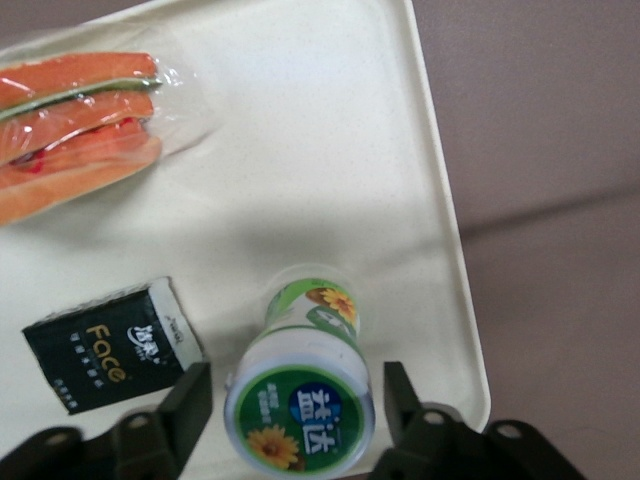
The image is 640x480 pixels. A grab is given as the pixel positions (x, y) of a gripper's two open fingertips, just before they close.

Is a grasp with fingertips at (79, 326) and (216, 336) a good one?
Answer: No

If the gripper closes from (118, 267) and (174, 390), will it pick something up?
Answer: Yes

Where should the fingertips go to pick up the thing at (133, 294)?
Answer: [[95, 276], [154, 395]]

